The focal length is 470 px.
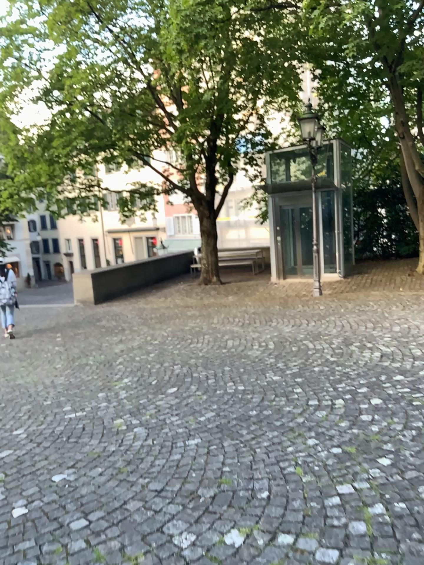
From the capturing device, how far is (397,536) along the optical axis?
1.98 m

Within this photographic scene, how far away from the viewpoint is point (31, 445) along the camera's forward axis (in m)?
3.48

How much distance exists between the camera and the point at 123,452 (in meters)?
3.16

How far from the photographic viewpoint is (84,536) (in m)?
2.24

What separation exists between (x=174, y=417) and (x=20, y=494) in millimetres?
1265

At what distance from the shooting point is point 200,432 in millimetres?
3307

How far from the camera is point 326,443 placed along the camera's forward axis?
113 inches

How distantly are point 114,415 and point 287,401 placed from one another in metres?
1.42

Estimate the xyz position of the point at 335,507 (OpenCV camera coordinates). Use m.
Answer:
(0.58, 1.08, 2.21)

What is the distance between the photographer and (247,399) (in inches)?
152

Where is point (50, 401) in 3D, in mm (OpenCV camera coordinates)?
(-1522, 1191, 4492)

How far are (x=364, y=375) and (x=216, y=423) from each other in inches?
56.8

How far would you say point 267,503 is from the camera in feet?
7.60

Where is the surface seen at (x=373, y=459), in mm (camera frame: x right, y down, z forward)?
(897, 1012, 2617)

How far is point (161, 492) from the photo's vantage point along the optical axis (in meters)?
2.56
